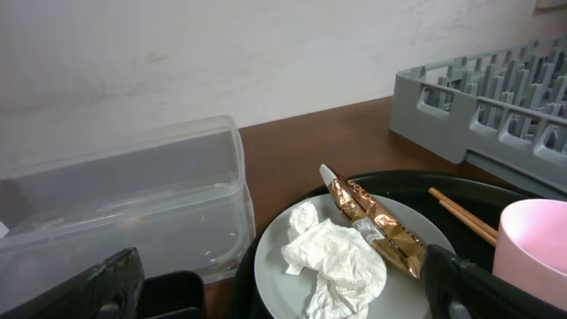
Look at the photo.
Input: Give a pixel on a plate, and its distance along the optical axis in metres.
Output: <275, 267>, 0.290m
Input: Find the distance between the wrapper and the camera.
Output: 0.296m
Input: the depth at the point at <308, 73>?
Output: 0.611m
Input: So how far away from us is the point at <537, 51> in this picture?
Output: 0.585m
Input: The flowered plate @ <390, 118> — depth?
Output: No flowered plate in view, so I can't say.
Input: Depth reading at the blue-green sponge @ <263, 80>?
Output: I can't tell, because I don't see any blue-green sponge.
